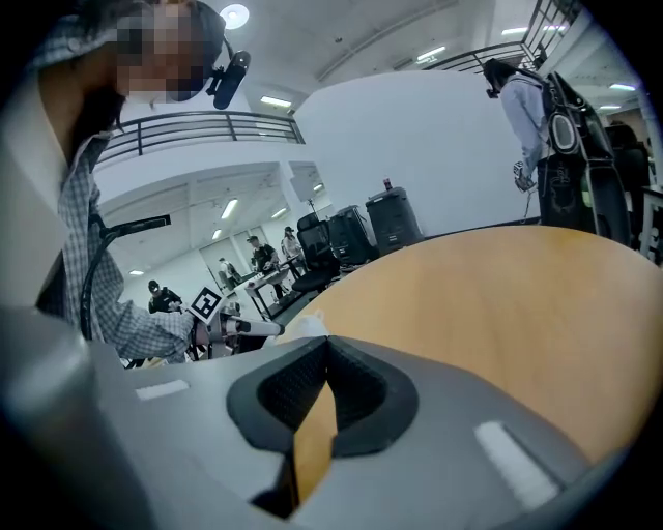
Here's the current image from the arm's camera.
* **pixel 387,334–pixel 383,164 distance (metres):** 2.49
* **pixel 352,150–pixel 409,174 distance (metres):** 0.99
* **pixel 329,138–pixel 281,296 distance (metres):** 2.81
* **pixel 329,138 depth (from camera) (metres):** 2.32
